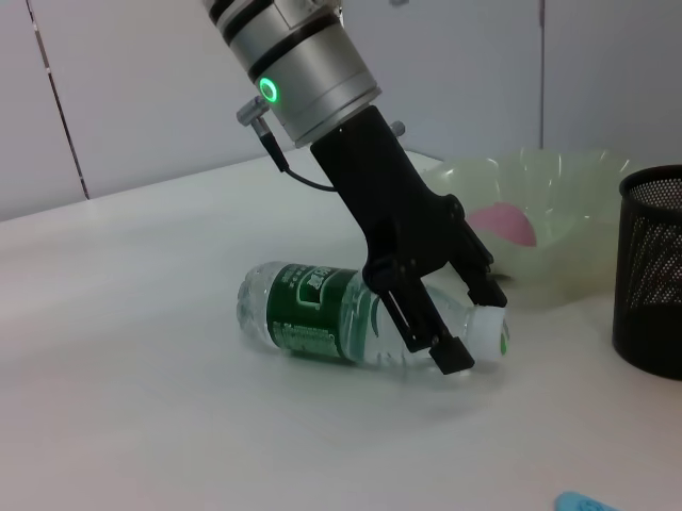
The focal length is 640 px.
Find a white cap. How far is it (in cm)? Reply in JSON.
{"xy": [486, 330], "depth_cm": 38.0}
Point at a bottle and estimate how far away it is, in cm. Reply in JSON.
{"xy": [302, 309], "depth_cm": 41.0}
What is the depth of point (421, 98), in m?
0.82
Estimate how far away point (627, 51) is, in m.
0.54
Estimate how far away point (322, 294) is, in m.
0.41
